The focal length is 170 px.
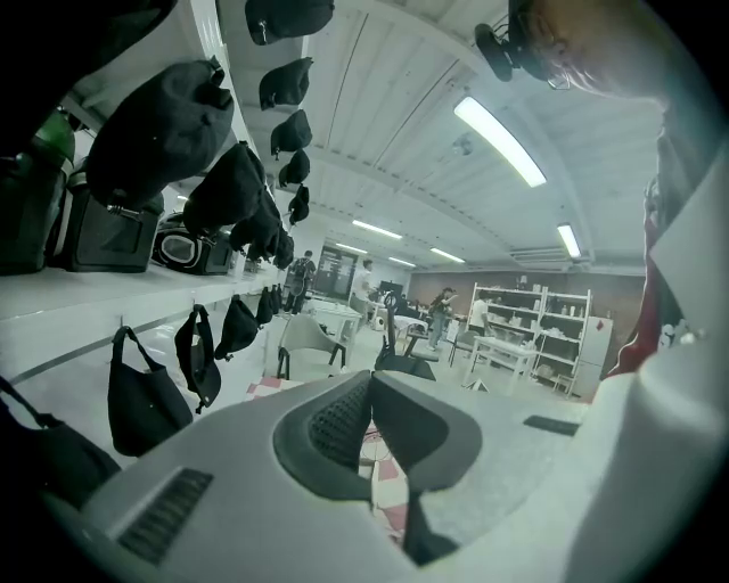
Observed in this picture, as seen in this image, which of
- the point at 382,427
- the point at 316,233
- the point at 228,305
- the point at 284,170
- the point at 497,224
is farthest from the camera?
the point at 316,233

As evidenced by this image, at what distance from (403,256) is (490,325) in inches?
112.57

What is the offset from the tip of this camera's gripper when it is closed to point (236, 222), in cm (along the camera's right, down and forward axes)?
(-32.2, -21.0, 23.3)

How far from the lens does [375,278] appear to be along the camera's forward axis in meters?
4.563

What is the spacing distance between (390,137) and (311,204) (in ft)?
8.825

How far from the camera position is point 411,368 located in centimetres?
134.6

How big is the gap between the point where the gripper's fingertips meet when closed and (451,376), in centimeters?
307.0

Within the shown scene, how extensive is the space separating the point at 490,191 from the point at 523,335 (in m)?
3.111

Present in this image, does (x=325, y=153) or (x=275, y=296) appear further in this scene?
(x=325, y=153)

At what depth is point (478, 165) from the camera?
1.614m

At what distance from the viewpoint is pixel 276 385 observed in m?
0.594

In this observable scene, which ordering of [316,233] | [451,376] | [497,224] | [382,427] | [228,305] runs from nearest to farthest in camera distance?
[382,427] → [228,305] → [451,376] → [497,224] → [316,233]

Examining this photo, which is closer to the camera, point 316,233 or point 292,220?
point 292,220

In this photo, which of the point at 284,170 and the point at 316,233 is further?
the point at 316,233

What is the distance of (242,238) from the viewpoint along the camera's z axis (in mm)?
494

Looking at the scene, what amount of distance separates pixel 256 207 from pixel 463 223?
3342 mm

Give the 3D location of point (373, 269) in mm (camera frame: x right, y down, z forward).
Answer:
(168, -483, 4522)

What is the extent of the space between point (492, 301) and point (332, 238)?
176.38 inches

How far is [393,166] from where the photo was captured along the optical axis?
212.7cm

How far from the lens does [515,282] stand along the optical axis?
3.482 m

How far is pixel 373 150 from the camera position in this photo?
6.219ft

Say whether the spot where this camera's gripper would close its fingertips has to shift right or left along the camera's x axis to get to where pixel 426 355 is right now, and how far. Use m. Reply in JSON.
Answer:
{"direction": "right", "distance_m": 0.467}

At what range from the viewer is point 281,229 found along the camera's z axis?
938 millimetres

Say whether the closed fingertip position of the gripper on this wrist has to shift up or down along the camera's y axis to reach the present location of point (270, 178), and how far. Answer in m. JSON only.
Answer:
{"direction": "up", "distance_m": 0.672}

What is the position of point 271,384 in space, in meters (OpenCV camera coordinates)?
(-0.384, 0.393, 0.591)

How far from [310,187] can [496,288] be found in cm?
493.4

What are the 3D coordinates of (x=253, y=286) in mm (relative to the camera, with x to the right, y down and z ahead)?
(-563, -5, 767)
